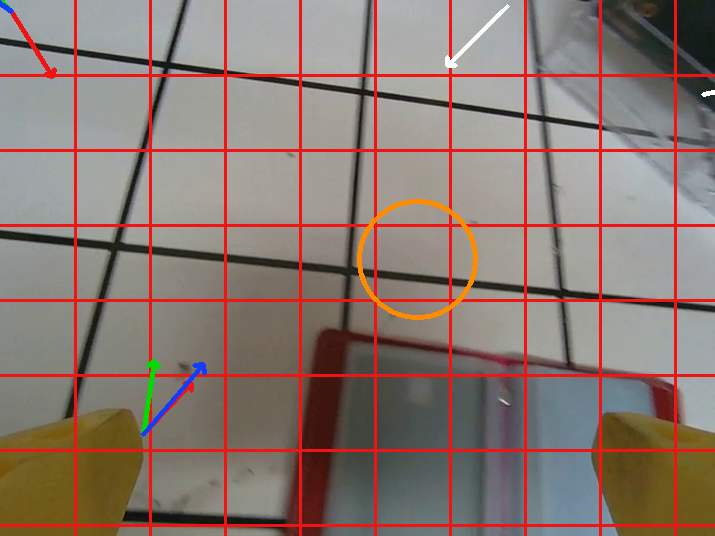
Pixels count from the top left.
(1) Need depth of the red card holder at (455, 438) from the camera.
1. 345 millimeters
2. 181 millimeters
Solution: 2
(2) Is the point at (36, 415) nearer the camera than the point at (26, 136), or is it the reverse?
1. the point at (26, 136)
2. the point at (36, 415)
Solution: 2
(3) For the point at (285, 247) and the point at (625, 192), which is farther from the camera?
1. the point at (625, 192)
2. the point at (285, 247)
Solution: 1
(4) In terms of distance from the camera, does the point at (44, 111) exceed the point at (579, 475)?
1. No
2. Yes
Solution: 2
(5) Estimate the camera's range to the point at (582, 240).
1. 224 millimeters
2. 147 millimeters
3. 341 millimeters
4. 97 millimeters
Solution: 1
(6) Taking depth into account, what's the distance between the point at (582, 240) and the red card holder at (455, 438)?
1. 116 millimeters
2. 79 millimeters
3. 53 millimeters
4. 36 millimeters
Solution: 1
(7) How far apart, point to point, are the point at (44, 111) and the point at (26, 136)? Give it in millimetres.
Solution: 15 millimeters
